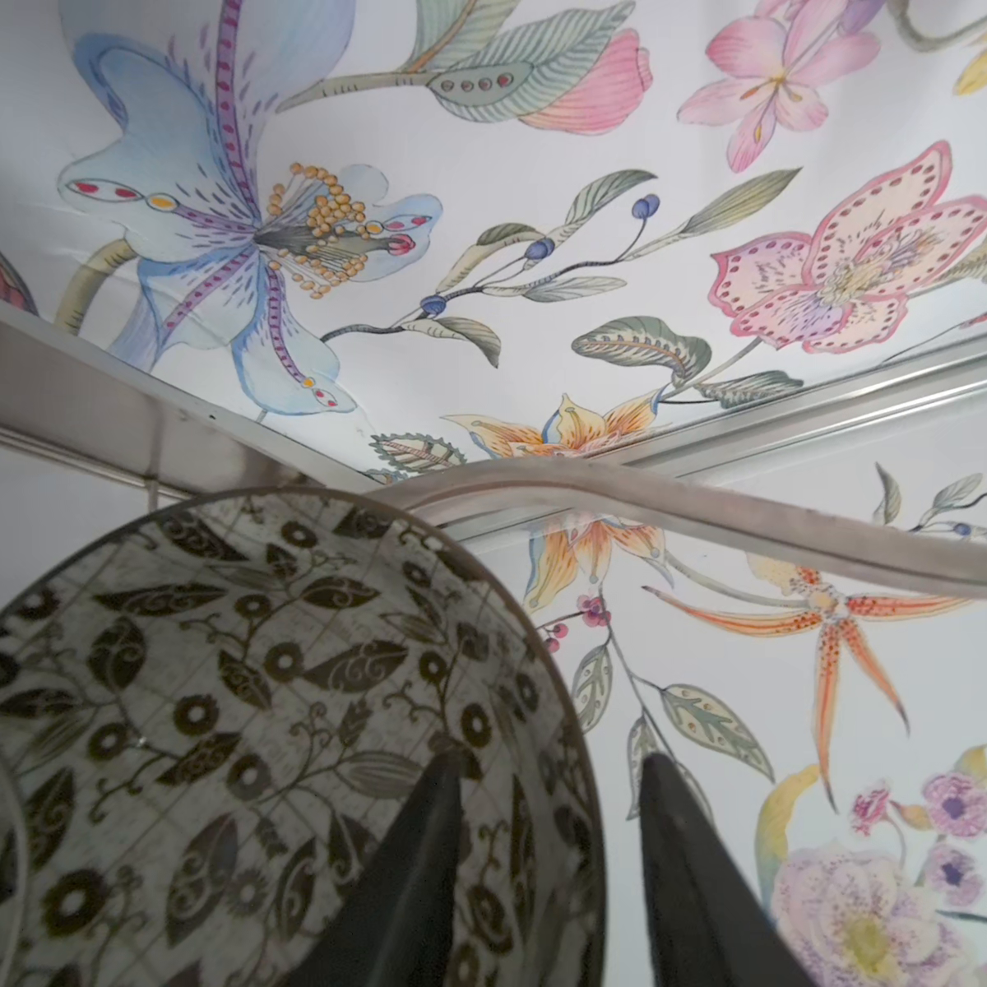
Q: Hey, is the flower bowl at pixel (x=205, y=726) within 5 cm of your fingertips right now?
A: nope
